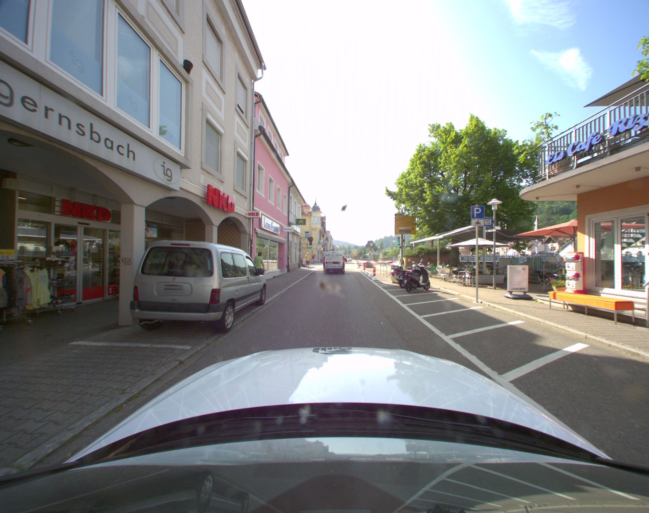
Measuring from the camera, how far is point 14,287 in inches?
187

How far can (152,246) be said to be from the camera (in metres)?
4.64

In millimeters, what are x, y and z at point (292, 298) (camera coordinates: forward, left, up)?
(8593, 1303, -1524)

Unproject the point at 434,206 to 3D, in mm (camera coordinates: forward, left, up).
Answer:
(18988, -8208, 3764)

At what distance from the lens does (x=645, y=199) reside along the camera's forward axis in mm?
5813

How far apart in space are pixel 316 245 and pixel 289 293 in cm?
4316

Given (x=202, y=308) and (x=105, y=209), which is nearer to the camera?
(x=202, y=308)

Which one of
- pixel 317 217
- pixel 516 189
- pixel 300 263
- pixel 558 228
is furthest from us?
pixel 317 217

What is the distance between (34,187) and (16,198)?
533mm

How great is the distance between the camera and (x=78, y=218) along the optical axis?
6.82m

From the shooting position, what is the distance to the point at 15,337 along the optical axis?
14.4ft

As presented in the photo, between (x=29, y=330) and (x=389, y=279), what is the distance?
46.0 ft

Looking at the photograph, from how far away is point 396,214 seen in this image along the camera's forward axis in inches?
1039

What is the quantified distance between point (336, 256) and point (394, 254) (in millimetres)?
35816

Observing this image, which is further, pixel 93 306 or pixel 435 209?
pixel 435 209

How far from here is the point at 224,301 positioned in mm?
4565

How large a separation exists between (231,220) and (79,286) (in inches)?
228

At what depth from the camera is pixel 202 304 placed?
14.6 feet

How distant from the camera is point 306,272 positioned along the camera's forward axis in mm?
21242

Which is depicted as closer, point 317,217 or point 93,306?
point 93,306

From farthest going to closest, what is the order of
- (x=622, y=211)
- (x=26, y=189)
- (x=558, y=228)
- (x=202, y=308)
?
(x=558, y=228) → (x=622, y=211) → (x=26, y=189) → (x=202, y=308)

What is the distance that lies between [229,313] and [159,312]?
3.95 ft

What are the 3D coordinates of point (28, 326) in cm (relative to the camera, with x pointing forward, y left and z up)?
(494, 611, -144)
